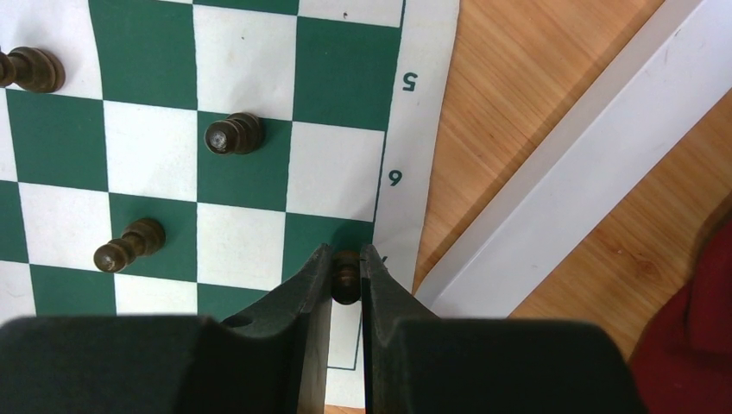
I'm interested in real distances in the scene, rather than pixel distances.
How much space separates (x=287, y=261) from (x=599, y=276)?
0.136 metres

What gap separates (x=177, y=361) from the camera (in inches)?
1.24

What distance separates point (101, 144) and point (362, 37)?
4.37 inches

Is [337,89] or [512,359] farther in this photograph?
[337,89]

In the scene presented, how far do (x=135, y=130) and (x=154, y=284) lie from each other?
0.067 m

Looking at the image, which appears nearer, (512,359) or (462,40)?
(512,359)

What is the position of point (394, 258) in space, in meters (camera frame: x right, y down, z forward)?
(0.013, 0.023, 0.158)

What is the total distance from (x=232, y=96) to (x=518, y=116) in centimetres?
11.0

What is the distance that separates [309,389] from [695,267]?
175mm

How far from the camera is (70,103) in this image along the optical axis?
0.468 feet

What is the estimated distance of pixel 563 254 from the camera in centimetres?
13.7

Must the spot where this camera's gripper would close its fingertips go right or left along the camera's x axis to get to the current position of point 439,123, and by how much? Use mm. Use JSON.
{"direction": "right", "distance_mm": 36}

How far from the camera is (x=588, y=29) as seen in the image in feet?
0.441

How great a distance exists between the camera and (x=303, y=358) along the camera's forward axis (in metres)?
0.069

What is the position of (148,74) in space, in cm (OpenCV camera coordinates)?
(-8.1, -4.9, 13.9)

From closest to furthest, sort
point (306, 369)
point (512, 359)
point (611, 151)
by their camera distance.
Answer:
point (512, 359)
point (306, 369)
point (611, 151)

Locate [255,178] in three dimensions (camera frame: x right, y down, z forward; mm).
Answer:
(-43, -11, 150)

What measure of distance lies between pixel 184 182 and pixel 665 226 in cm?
20.1

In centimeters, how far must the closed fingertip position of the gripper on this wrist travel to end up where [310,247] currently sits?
1.8

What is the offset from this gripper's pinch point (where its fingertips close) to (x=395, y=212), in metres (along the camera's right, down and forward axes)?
(0.019, -0.016, 0.003)

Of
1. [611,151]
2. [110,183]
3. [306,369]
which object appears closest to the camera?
[306,369]

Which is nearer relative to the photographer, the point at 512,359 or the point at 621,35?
the point at 512,359

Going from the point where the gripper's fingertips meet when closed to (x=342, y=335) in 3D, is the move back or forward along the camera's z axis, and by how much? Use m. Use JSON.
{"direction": "forward", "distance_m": 0.020}

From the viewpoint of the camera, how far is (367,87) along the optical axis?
0.457ft

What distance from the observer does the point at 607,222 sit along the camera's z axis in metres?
0.154

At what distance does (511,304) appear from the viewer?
0.144m

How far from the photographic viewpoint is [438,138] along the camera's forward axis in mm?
146
